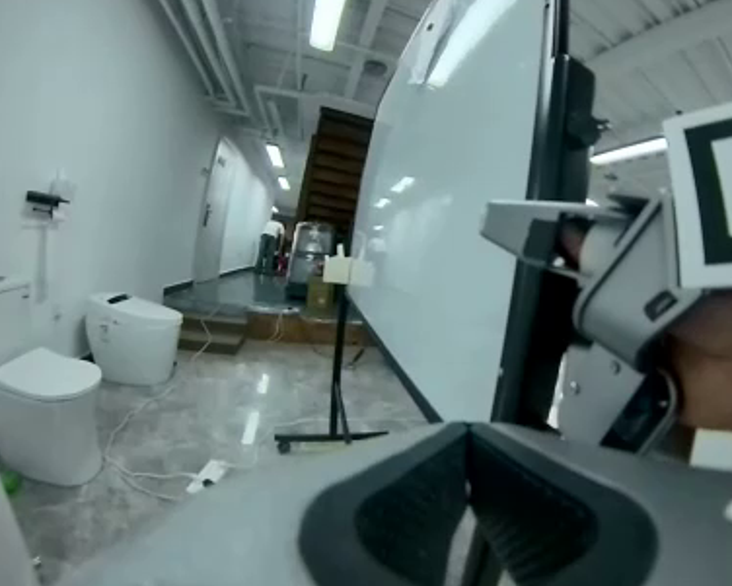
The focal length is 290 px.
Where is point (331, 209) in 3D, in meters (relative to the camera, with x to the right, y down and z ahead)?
(-0.515, -1.189, 4.225)

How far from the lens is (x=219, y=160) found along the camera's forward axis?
3572 millimetres

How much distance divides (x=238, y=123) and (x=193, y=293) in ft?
7.491

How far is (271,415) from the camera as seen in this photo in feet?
5.404

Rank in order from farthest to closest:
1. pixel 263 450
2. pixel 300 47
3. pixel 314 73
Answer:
pixel 314 73, pixel 300 47, pixel 263 450

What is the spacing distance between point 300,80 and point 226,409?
9.551ft

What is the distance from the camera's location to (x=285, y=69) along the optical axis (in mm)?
2572

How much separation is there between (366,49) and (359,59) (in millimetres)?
337

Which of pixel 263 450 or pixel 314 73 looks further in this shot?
pixel 314 73

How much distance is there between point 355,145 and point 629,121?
3.116 m

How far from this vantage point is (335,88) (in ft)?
9.172

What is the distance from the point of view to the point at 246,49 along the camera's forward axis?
2.292m

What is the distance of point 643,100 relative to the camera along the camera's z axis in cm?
138.5

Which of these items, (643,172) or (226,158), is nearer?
(643,172)

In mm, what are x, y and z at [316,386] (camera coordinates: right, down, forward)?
(-364, 654, 2095)

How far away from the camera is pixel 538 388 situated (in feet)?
0.514

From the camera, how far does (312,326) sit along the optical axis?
295.1 centimetres

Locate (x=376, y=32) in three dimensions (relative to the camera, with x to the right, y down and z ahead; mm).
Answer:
(-48, -1958, 1804)

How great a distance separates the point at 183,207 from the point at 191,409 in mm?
2377

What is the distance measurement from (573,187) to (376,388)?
7.028 feet

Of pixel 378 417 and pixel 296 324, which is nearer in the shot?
pixel 378 417

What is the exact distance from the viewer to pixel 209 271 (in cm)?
401.0

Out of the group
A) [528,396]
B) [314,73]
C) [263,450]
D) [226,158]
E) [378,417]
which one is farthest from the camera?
[226,158]
